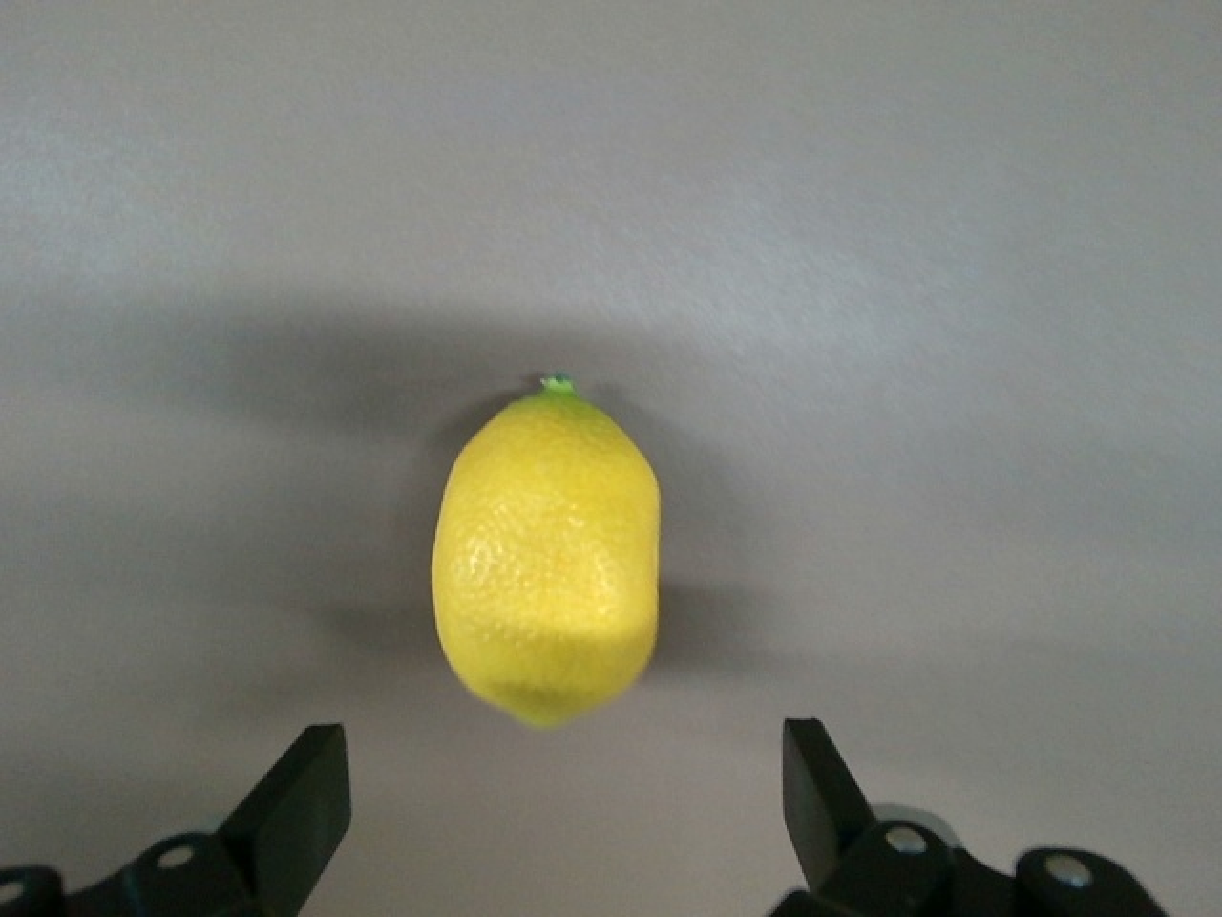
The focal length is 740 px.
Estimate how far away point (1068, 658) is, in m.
0.239
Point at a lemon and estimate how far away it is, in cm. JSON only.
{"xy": [545, 549], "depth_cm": 16.8}
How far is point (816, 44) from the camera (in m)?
0.208
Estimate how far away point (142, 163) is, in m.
0.213
